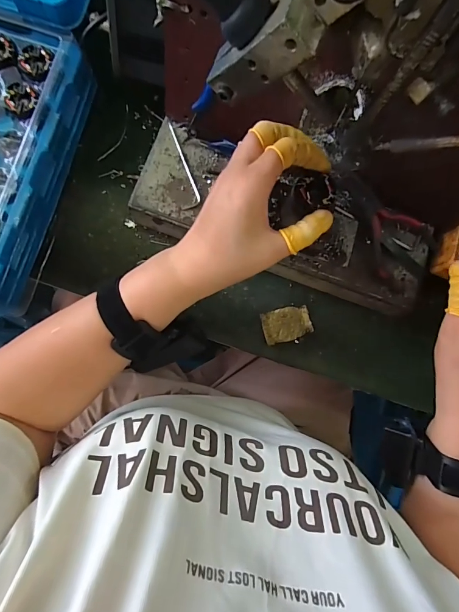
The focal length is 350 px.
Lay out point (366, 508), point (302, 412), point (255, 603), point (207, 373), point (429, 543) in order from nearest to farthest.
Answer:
point (255, 603) < point (366, 508) < point (429, 543) < point (302, 412) < point (207, 373)

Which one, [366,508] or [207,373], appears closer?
[366,508]

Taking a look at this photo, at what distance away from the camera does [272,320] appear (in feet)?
1.22

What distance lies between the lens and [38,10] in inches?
12.42

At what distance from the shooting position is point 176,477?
22.7 centimetres

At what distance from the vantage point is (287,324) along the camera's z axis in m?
0.37

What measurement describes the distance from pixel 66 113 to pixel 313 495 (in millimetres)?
399

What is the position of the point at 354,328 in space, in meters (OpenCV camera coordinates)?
(0.138, 0.025, 0.385)

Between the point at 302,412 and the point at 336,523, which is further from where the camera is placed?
the point at 302,412

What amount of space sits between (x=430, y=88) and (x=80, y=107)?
328 millimetres

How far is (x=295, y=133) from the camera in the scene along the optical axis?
0.26 metres

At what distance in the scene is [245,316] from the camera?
373mm

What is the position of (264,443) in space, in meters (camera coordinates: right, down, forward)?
(0.029, 0.114, 0.288)

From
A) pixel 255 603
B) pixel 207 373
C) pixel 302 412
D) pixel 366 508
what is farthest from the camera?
pixel 207 373

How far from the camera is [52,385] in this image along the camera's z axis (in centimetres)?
26.7

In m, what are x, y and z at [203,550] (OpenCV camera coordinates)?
(-0.015, 0.140, 0.198)

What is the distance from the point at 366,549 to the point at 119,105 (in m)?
0.47

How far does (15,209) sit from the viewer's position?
308mm

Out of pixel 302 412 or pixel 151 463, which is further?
pixel 302 412

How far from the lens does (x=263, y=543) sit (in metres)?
0.22

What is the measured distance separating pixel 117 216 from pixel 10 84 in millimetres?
144

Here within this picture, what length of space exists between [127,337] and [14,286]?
13.8 centimetres

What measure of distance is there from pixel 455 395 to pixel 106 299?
0.30 metres
